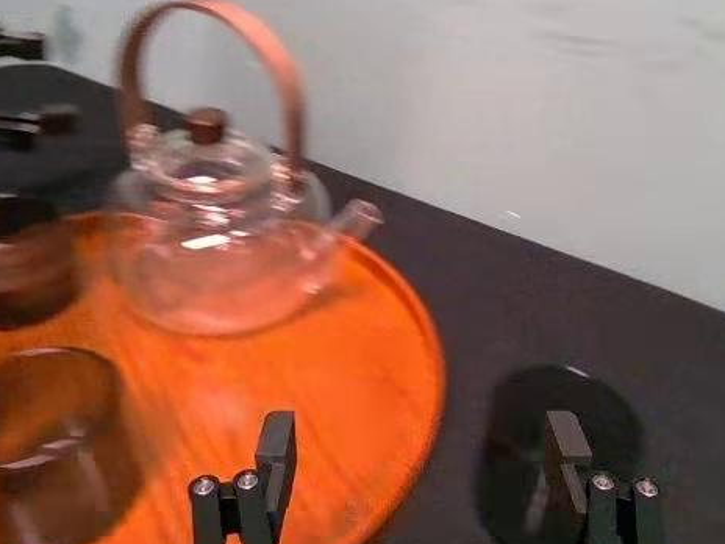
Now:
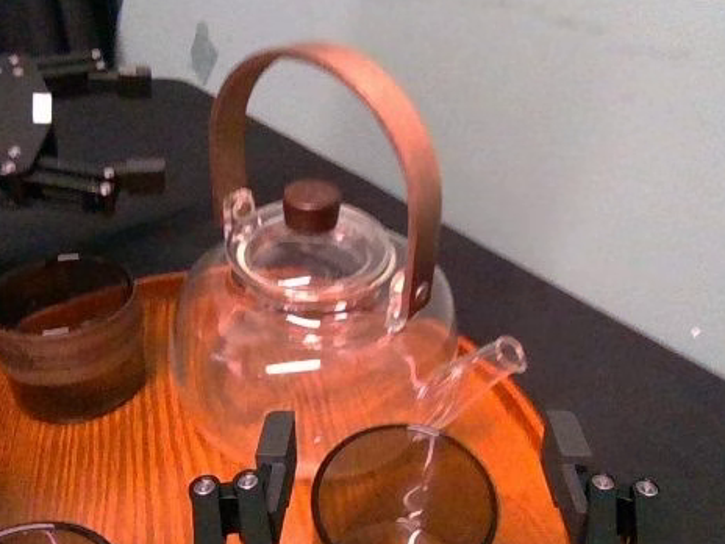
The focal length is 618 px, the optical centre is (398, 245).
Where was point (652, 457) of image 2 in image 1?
[480, 293]
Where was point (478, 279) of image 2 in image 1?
[344, 197]
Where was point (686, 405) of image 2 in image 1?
[505, 260]
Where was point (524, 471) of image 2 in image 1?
[389, 310]
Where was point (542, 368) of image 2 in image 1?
[398, 248]
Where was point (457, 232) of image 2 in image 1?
[323, 166]
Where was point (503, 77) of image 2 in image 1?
[344, 31]
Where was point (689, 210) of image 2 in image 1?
[492, 118]
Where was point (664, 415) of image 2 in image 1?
[489, 267]
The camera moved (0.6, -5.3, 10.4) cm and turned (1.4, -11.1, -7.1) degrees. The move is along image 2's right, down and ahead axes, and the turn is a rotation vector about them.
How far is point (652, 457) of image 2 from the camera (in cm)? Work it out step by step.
Same point in image 1: (480, 293)
Lens distortion: small
Without the rotation = (480, 293) rotated by (-1.4, 11.1, 7.1) degrees = (599, 329)
Disparity in y = 329 - 457 = -128 px
Pixels from centre = 329 - 245 = 84 px
Depth = (focal length * move down - pixels from centre * move ahead) / disparity = (618 * (-5.3) - 84 * 10.4) / (-128) = (-3275.4 - 873.6) / (-128) = -4149 / (-128) = 32.4 cm
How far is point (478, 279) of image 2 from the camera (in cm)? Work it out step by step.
Same point in image 1: (344, 197)
Lens distortion: small
Without the rotation = (344, 197) rotated by (-1.4, 11.1, 7.1) degrees = (469, 213)
Disparity in y = 213 - 279 = -66 px
Pixels from centre = 213 - 245 = -32 px
Depth = (focal length * move down - pixels from centre * move ahead) / disparity = (618 * (-5.3) - (-32) * 10.4) / (-66) = (-3275.4 - (-332.8)) / (-66) = -2942.6 / (-66) = 44.6 cm
